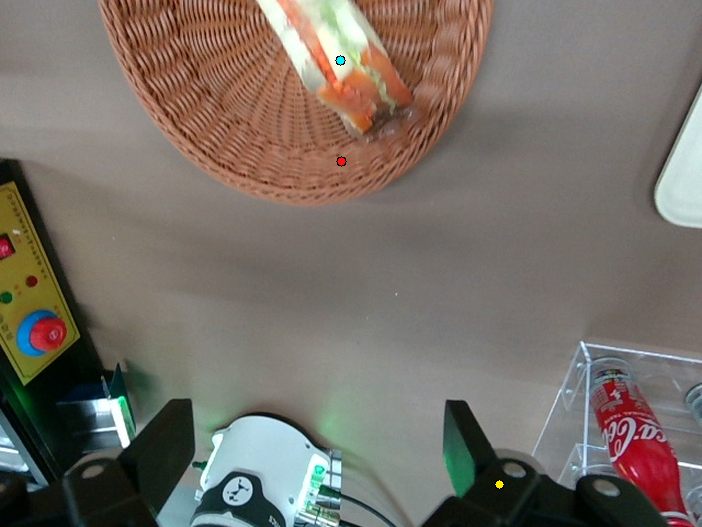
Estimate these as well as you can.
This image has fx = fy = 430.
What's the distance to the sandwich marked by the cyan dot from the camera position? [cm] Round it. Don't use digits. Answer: twenty-five centimetres
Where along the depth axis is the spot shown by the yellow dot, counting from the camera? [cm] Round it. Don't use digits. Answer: ten centimetres
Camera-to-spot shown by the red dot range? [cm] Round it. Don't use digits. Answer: thirty-eight centimetres
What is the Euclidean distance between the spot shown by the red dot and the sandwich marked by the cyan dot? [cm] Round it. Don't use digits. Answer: thirteen centimetres
